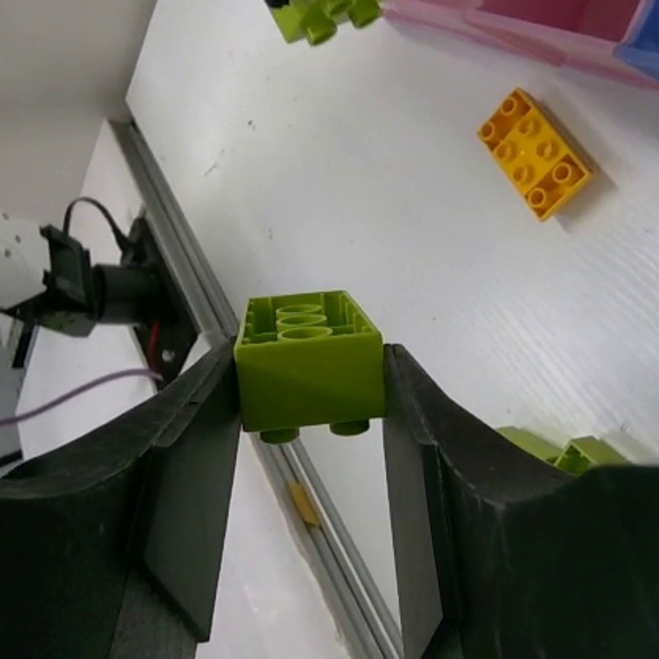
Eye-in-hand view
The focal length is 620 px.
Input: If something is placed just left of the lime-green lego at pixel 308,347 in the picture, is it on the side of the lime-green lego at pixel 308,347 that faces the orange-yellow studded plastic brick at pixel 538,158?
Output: no
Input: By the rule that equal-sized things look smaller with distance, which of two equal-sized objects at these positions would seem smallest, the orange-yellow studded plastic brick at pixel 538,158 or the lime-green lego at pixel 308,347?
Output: the orange-yellow studded plastic brick
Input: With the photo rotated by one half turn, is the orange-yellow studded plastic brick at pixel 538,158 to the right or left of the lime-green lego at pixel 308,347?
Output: left
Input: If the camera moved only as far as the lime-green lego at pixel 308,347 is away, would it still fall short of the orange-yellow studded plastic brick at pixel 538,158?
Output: yes
